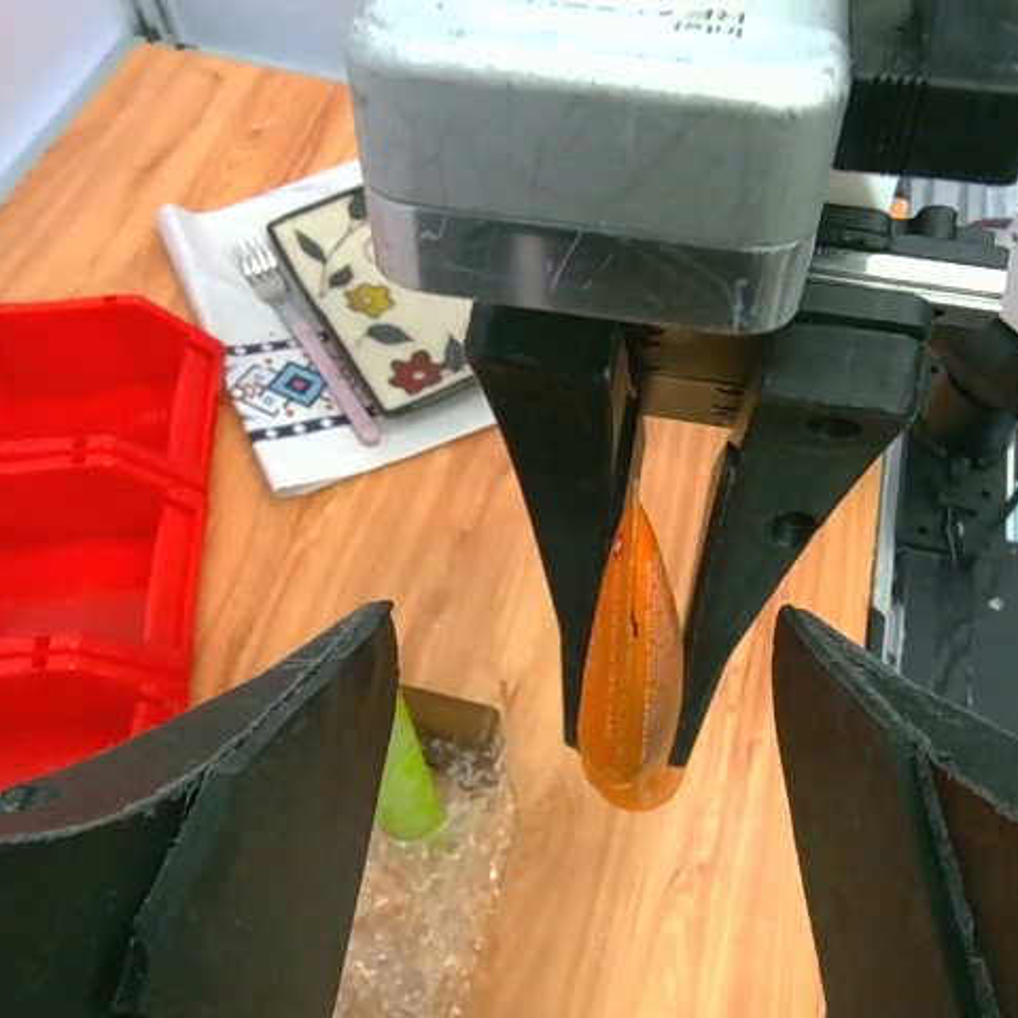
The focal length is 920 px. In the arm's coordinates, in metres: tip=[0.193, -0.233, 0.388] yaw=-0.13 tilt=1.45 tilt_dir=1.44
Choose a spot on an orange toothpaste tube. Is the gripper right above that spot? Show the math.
Orange toothpaste tube: pixel (630, 635)
Spot straight below the gripper: (582, 624)
Offset right in the picture ≈ 0.007 m
Offset up in the picture ≈ -0.003 m
Picture right, in the arm's axes = (cos(yaw), sin(yaw)) = (cos(-0.13), sin(-0.13)) = (0.992, -0.130)
Picture up, in the arm's axes = (-sin(yaw), cos(yaw)) = (0.130, 0.992)
Move = offset right × picture right + offset up × picture up = 0.007 × (0.992, -0.130) + (-0.003) × (0.130, 0.992) = (0.007, -0.004) m
Goal = tip + move = (0.193, -0.233) + (0.007, -0.004) = (0.200, -0.237) m
Distance to move = √(0.007² + (-0.004)²) = 0.008 m
Lined up (within 0.02 m)? 0.008 < 0.02, so yes
